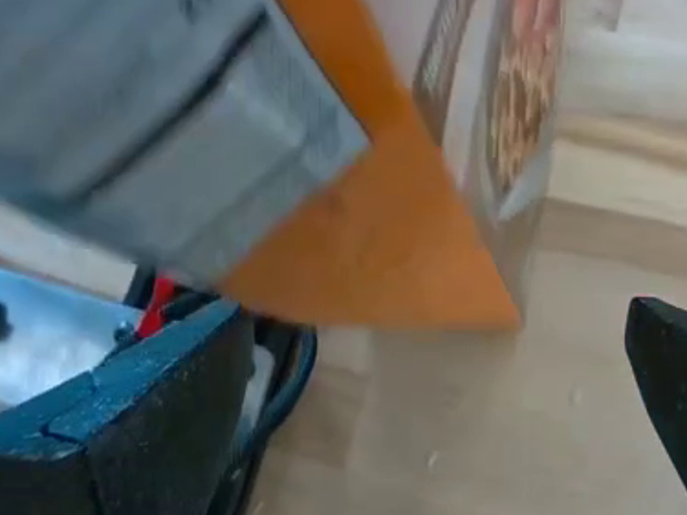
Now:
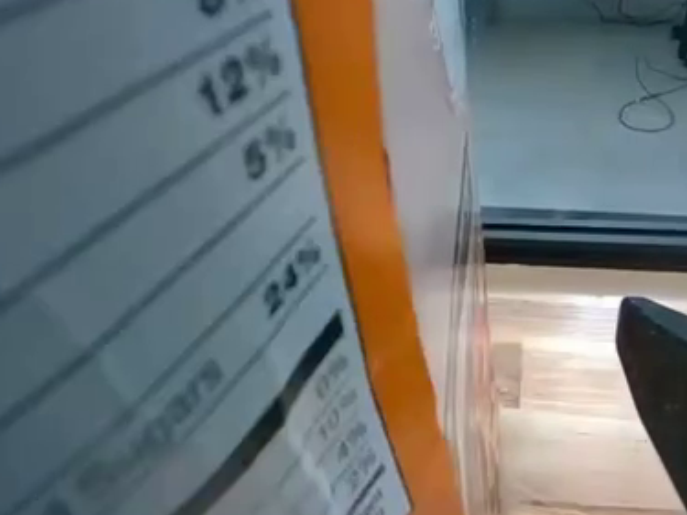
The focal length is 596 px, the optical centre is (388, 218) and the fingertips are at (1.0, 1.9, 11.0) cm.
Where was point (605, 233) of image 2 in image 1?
out of view
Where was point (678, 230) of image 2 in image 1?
out of view
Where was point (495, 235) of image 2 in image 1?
out of view
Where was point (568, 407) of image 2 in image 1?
[671, 33]
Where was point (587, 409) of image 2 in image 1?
out of view
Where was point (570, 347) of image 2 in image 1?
out of view
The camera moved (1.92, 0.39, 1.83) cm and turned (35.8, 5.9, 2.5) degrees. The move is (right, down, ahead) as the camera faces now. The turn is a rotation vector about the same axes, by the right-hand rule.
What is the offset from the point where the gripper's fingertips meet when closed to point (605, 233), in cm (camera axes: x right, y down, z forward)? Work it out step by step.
In image 1: out of view, so can't triangulate
Depth by eye ≈ 33.4 cm
Right of the camera = (x - centre x) · depth / focal length = (605 - 388) · 33.4 / 596 = 12.2 cm
Down from the camera = (y - centre y) · depth / focal length = (233 - 218) · 33.4 / 596 = 0.8 cm
Offset = (right, down, depth) - fingertips = (12.2, 0.8, 33.4) - (1.0, 1.9, 11.0) = (11.2, -1.1, 22.4) cm
Between the fingers? no
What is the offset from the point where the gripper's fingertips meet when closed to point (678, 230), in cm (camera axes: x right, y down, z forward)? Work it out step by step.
In image 1: out of view, so can't triangulate
Depth by eye ≈ 32.8 cm
Right of the camera ≈ 16.1 cm
Down from the camera ≈ 0.6 cm
Offset = (right, down, depth) - fingertips = (16.1, 0.6, 32.8) - (1.0, 1.9, 11.0) = (15.1, -1.3, 21.8) cm
Between the fingers? no
